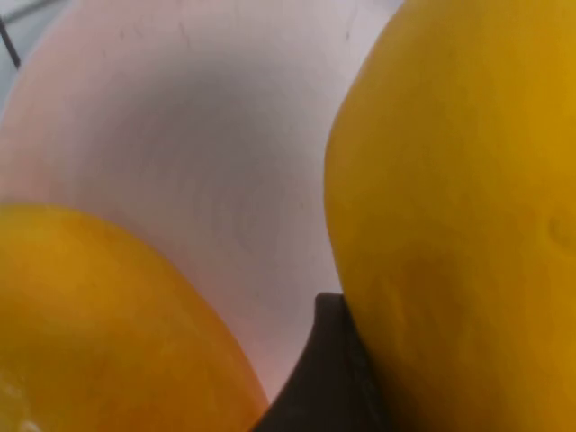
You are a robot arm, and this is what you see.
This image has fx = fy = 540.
1. Could you check if point x=292, y=67 is closer to the camera than 100 millimeters?
a) Yes
b) No
b
2. Quick check: how far is point x=292, y=67 from the pink plate located at x=181, y=135?
a) 11 millimeters
b) 6 millimeters
c) 22 millimeters
d) 44 millimeters
d
3. How far is the pink plate located at x=181, y=135 from me, looking through this camera?
a) 537 millimeters
b) 186 millimeters
c) 912 millimeters
d) 316 millimeters
b
4. Depth to point x=206, y=121, please.
a) 184 millimeters
b) 92 millimeters
a
